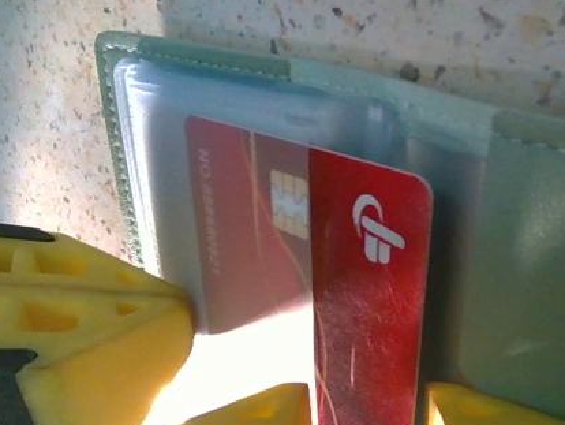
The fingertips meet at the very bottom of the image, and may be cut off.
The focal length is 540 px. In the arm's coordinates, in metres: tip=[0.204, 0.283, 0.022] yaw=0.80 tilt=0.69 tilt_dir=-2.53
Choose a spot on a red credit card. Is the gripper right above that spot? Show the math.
Red credit card: pixel (363, 286)
Going straight down, the gripper lands at: (366, 409)
Offset right in the image ~ 0.001 m
Offset up in the image ~ 0.025 m
Image right, in the arm's axes = (cos(yaw), sin(yaw)) = (cos(0.80), sin(0.80)) = (0.697, 0.717)
Image up, in the arm's axes = (-sin(yaw), cos(yaw)) = (-0.717, 0.697)
Move = offset right * image right + offset up * image up = 0.001 * (0.697, 0.717) + 0.025 * (-0.717, 0.697) = (-0.017, 0.018) m
Target = tip + move = (0.204, 0.283) + (-0.017, 0.018) = (0.187, 0.301) m
Distance to move = sqrt((-0.017)**2 + 0.018**2) = 0.025 m
Lined up (within 0.02 m)? 0.025 >= 0.02, so no
